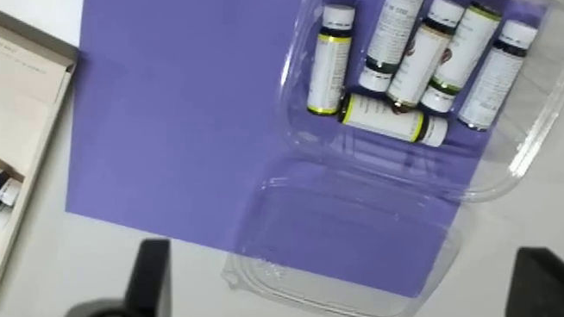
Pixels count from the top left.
Tell me if point x=405, y=6 is farther away than point x=441, y=249. Write 1 for yes and 0 for no.
0
Need depth of point x=66, y=1 from the camera.
481 mm.
Find the real distance, not the image one, between point x=260, y=286 and point x=509, y=101.
261 mm.
What depth does the camera see point x=260, y=286 at?
576 mm.
From this vantage point, how far off is point x=410, y=144?
511 mm.
how far point x=202, y=34 from point x=405, y=6
150 mm.
I'd like the distance from the camera to point x=509, y=101.
497 mm.
